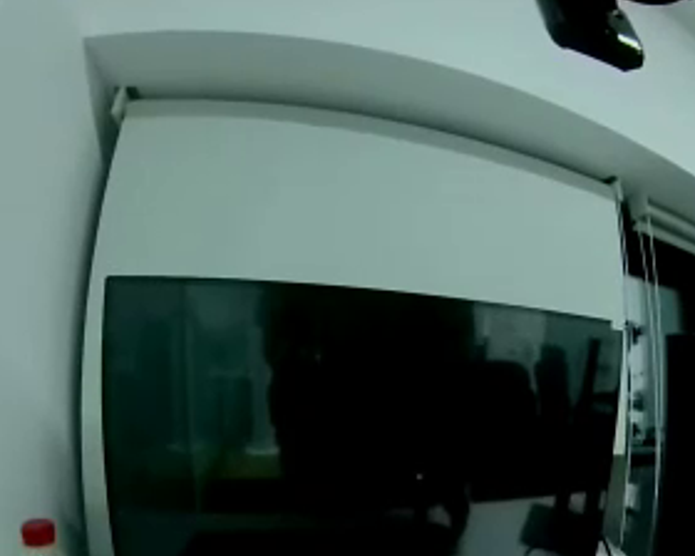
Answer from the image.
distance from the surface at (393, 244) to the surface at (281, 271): 233 mm
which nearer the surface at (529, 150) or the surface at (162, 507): the surface at (162, 507)
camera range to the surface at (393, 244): 786 mm
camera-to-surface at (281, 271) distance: 725 mm
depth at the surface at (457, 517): 342 mm
